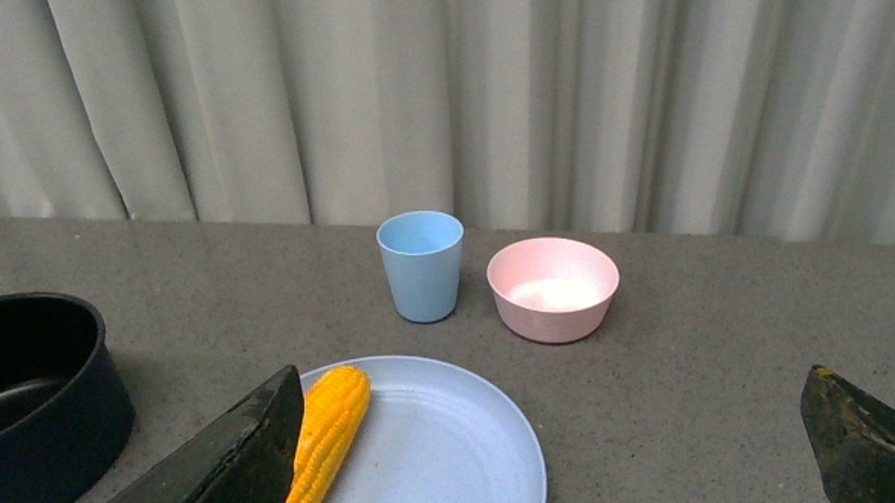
Before approaching the plate @ (444, 482), the arm must first move 4.0 cm left and 27.5 cm down.
Ignoring sideways offset, the corn @ (317, 459) is ahead of the fingertips along the tool axis by 18.6 cm.
The sideways and vertical offset from the gripper's axis to the corn @ (317, 459) is 11.7 cm left and 23.9 cm down.
The forward distance from the fingertips along the tool axis to the plate @ (444, 482) is 19.9 cm.
